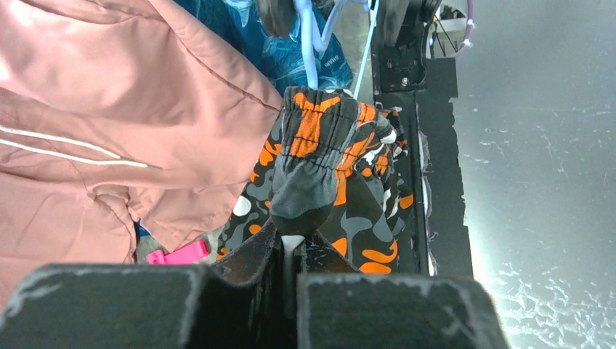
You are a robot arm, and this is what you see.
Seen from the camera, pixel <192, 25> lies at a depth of 0.30 metres.
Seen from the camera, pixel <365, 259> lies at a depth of 0.21 metres.
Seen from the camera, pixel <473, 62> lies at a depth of 0.47 metres.
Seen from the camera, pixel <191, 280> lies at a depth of 0.03 metres.
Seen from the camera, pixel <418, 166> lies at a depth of 0.45 metres.
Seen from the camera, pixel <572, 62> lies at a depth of 0.44 metres.
